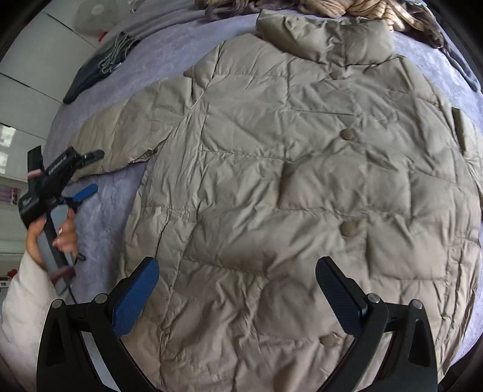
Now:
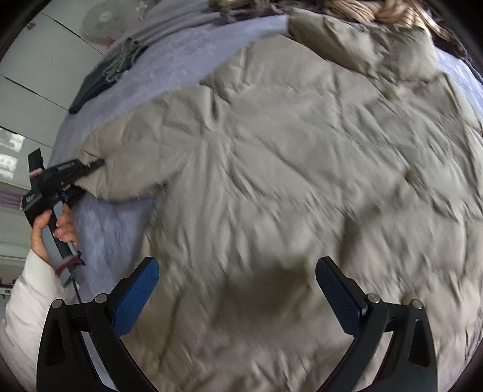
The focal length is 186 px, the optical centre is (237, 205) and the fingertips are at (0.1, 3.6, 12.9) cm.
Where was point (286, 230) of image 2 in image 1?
[239, 173]
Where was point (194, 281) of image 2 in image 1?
[174, 218]
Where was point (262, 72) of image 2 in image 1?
[231, 65]
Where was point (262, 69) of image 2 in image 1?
[230, 62]
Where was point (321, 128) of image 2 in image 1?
[271, 104]
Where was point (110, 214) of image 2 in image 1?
[107, 183]
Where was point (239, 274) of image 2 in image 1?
[205, 207]
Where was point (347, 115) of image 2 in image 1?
[294, 93]
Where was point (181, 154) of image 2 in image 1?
[168, 127]
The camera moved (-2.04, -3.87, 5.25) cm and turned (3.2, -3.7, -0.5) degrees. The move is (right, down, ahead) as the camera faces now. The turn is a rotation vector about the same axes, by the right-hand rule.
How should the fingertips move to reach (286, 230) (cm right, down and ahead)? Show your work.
Match in image 1: (239, 173)
Lens distortion: small
With the camera's turn undone = (239, 173) rotated by (-3.2, 3.7, 0.5) degrees = (251, 184)
Shift in y = 184 - 230 = -46 px
Pixels from centre = 184 - 205 = -21 px
Depth = (focal length × move down - pixels from centre × move ahead) / shift = (186 × (-3.87) - (-21) × 5.25) / (-46) = (-719.82 - (-110.25)) / (-46) = -609.57 / (-46) = 13.3 cm
Right of the camera ≈ 3.7 cm
Down from the camera ≈ 1.9 cm
Offset = (right, down, depth) - fingertips = (3.7, 1.9, 13.3) - (0.1, 3.6, 12.9) = (3.6, -1.7, 0.4) cm
Between the fingers? maybe
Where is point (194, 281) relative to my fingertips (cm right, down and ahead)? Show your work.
Match in image 1: (174, 218)
Lens distortion: too large to triangulate
Depth ≈ 14.0 cm
Right of the camera ≈ -3.5 cm
Down from the camera ≈ 6.2 cm
Offset = (right, down, depth) - fingertips = (-3.5, 6.2, 14.0) - (0.1, 3.6, 12.9) = (-3.6, 2.6, 1.1) cm
Between the fingers? no
